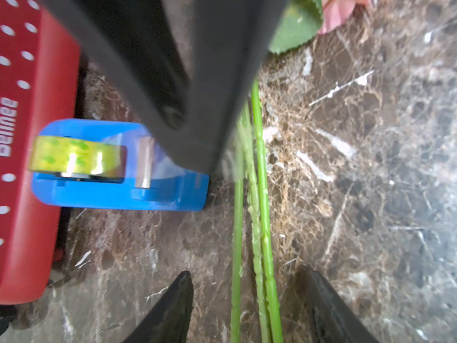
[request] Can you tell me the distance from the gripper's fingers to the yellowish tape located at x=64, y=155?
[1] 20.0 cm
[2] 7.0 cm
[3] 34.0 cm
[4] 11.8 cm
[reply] 4
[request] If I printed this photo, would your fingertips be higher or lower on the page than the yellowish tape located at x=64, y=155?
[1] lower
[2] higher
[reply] 1
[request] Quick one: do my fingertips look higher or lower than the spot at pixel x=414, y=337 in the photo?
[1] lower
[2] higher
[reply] 2
